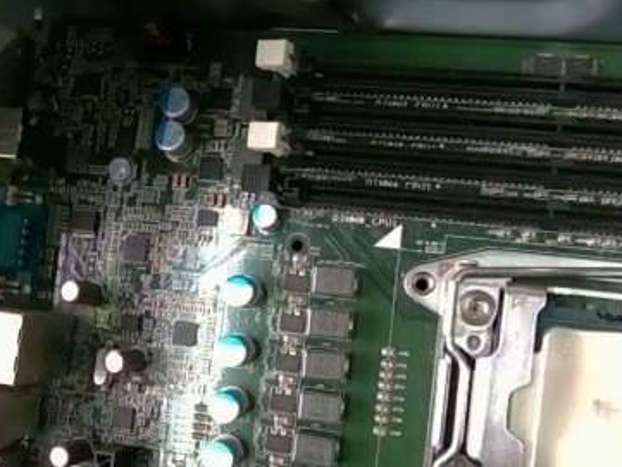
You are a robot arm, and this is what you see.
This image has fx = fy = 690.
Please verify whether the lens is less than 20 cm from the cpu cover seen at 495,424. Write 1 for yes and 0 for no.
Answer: 1
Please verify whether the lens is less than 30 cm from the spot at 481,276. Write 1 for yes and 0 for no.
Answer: 1
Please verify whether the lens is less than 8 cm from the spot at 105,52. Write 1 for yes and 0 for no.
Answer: 0
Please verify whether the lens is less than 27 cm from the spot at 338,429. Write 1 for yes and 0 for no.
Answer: 1
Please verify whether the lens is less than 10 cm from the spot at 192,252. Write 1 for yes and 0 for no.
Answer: 0
